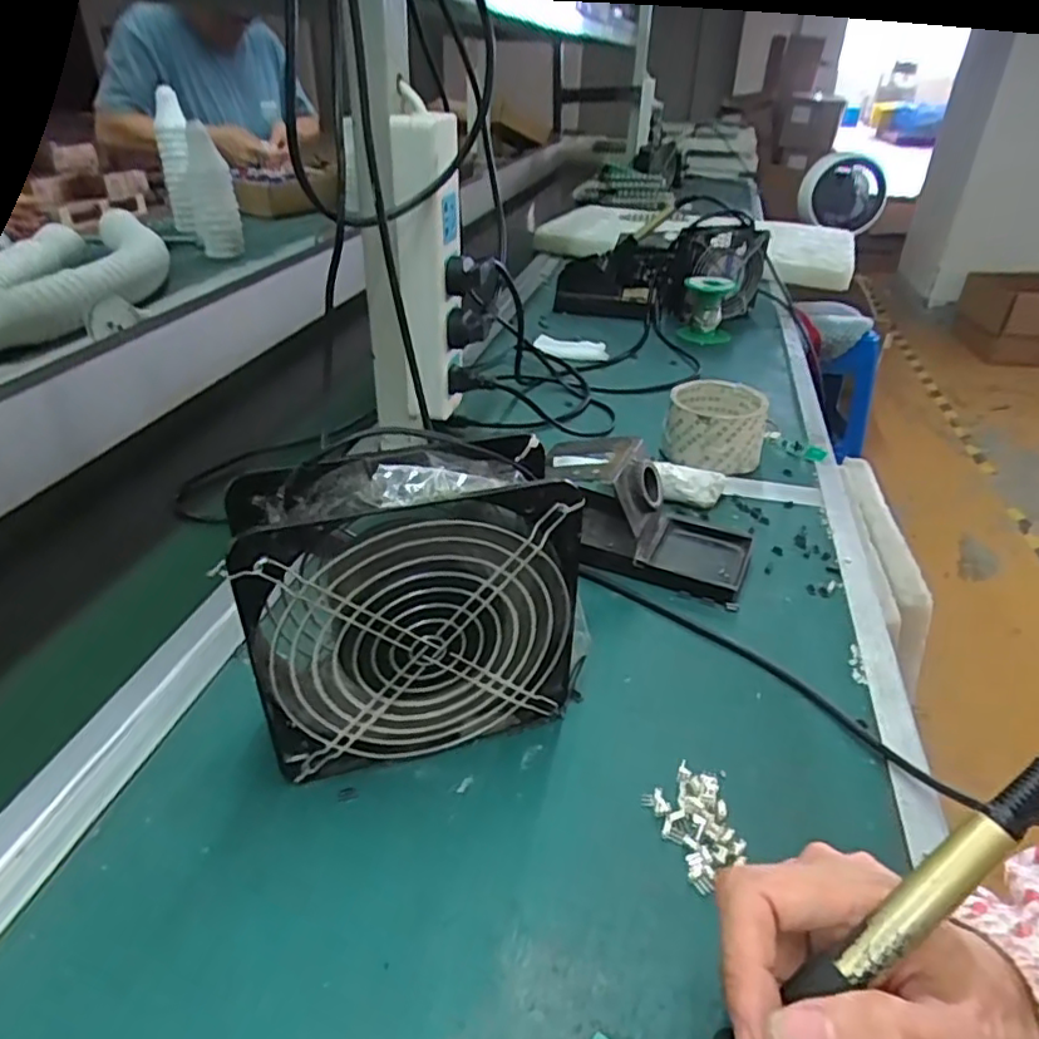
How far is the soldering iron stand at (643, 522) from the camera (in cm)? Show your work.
Opposite edges: (552, 448), (736, 600)
True span ≈ 17.0 cm
Span in the image = √((736 − 552)² + (600 − 448)²) = 239 px
Focal length ≈ 700 px
Depth = focal length × true span / span in the image = 700 × 17.0 / 239 = 49.8 cm
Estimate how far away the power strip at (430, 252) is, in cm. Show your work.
Opposite edges: (422, 105), (432, 418)
True span ≈ 24.5 cm
Span in the image = √((432 − 422)² + (418 − 105)²) = 313 px
Depth = focal length × true span / span in the image = 700 × 24.5 / 313 = 54.8 cm
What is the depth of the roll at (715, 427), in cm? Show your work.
Opposite edges: (663, 427), (767, 427)
True span ≈ 9.2 cm
Span in the image = 767 − 663 = 104 px
Depth = focal length × true span / span in the image = 700 × 9.2 / 104 = 61.9 cm
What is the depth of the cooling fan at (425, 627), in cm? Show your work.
Opposite edges: (223, 564), (579, 564)
True span ≈ 17.3 cm
Span in the image = 579 − 223 = 356 px
Depth = focal length × true span / span in the image = 700 × 17.3 / 356 = 34.0 cm
